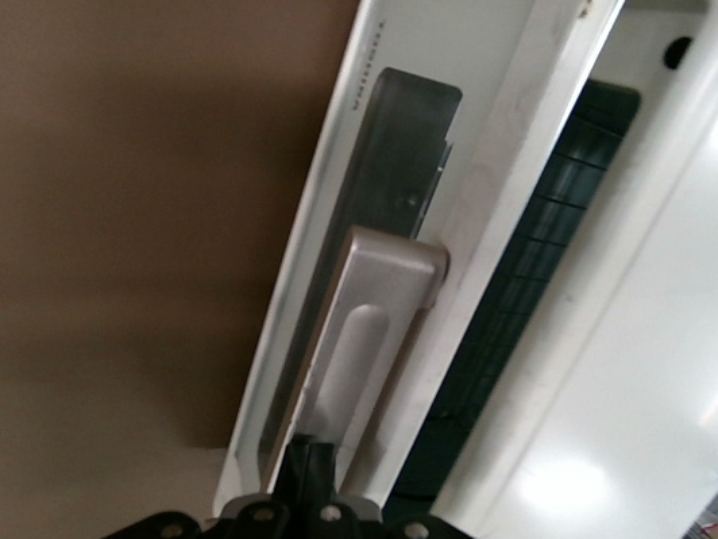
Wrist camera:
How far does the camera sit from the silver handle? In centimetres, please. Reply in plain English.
I'd estimate 14.3 cm.
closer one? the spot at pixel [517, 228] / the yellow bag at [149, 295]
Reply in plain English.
I can't find the yellow bag in this picture.
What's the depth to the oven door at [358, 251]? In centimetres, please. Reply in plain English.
13.1 cm or so.
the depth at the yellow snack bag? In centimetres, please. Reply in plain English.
This photo doesn't show any yellow snack bag.
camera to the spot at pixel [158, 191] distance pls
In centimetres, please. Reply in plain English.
27.3 cm or so.
